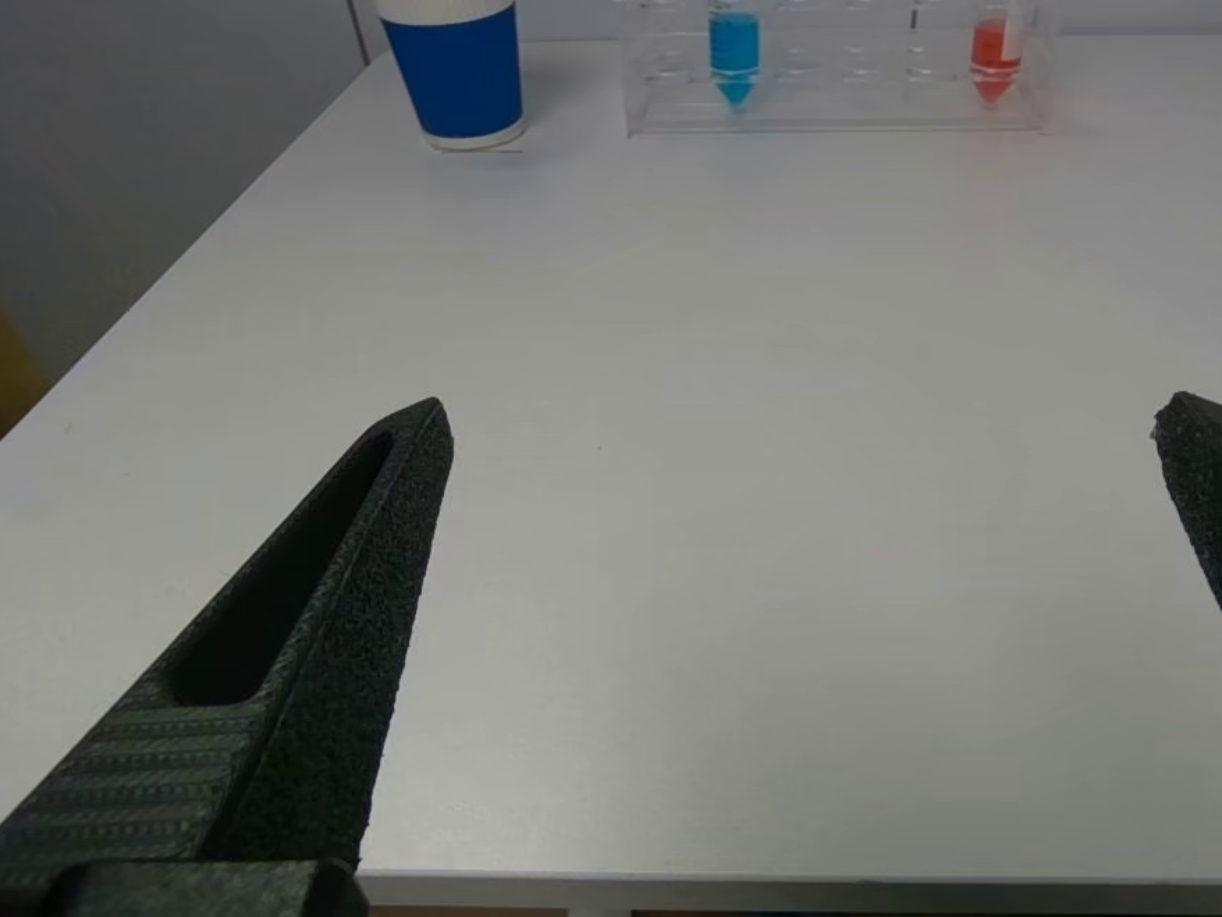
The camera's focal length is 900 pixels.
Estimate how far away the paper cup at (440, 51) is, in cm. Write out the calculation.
True size ≈ 6.4 cm
Endpoints: (394, 55), (517, 45)
Size in the image = sqrt((517 - 394)^2 + (55 - 45)^2) = 123 px
Distance = focal length * true size / size in the image = 900 * 6.4 / 123 = 46.8 cm
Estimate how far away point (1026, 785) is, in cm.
21.7
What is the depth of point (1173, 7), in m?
0.632
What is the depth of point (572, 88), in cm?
57.8
